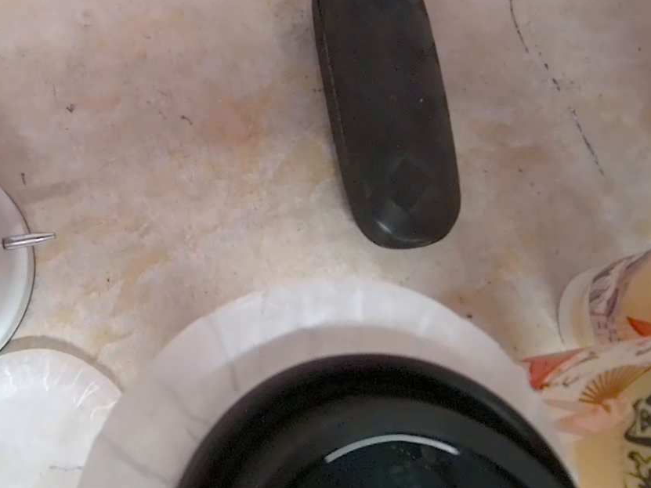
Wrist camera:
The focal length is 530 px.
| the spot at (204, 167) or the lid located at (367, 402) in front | The lid located at (367, 402). |
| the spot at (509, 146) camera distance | 14.3 inches. |
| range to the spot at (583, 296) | 13.2 inches. |
